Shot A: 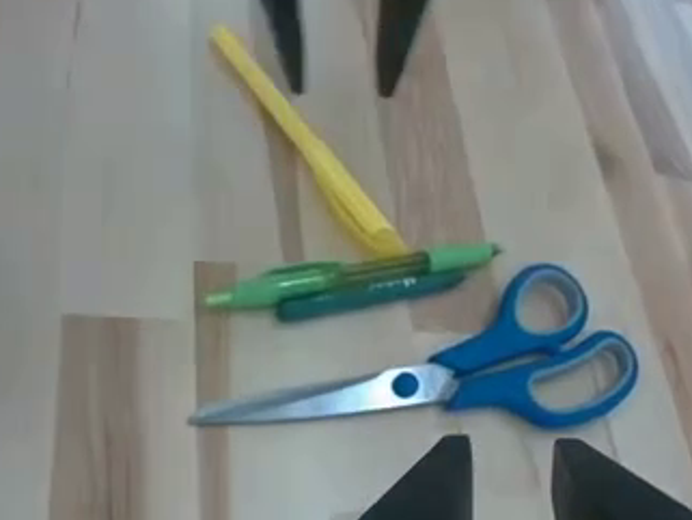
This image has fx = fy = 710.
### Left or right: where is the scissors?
Right

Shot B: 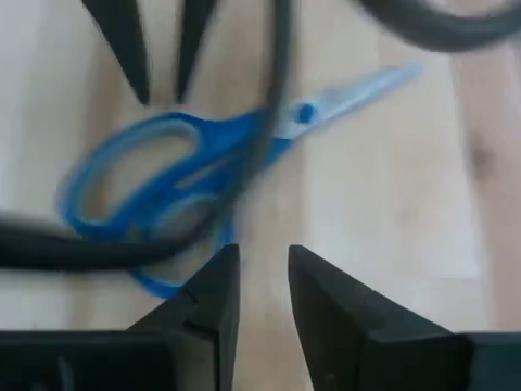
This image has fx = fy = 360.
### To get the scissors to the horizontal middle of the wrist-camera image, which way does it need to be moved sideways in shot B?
Right

